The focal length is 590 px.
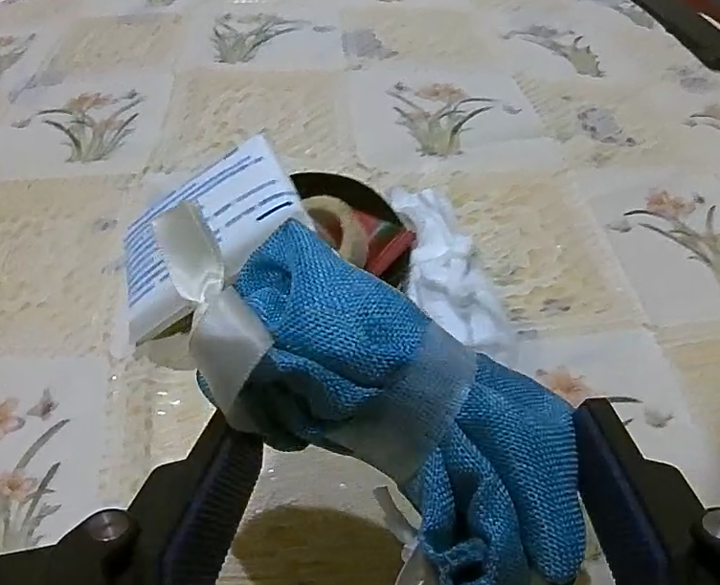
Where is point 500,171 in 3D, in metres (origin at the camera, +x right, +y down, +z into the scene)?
(0.071, -0.061, 0.291)

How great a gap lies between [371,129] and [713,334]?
200mm

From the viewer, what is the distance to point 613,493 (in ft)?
0.281

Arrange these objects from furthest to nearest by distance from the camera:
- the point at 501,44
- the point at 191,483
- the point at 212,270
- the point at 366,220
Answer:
the point at 501,44, the point at 366,220, the point at 212,270, the point at 191,483

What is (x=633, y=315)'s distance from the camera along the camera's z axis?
0.234 metres

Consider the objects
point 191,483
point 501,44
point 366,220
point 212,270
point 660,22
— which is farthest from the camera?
point 660,22

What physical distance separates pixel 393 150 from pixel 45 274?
0.588 feet

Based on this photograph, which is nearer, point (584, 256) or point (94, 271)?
point (94, 271)

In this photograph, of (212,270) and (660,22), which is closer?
(212,270)

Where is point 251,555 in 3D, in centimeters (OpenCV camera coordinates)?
(-3.4, 8.0, 16.6)

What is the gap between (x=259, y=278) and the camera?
115 millimetres

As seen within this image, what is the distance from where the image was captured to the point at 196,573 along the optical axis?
8.0 centimetres

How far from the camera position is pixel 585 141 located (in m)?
0.316

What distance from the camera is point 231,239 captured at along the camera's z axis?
0.193 meters

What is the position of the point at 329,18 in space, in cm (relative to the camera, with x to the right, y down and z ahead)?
(-2.5, -19.7, 39.6)

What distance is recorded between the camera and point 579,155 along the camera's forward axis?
306 millimetres

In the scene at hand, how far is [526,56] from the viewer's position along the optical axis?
0.379 metres

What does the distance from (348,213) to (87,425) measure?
0.402 ft

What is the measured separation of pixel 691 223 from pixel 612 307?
8.9cm

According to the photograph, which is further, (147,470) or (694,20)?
(694,20)

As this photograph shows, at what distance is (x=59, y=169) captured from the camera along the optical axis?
274 millimetres

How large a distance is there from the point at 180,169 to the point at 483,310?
164 mm

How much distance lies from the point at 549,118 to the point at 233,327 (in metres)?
0.285
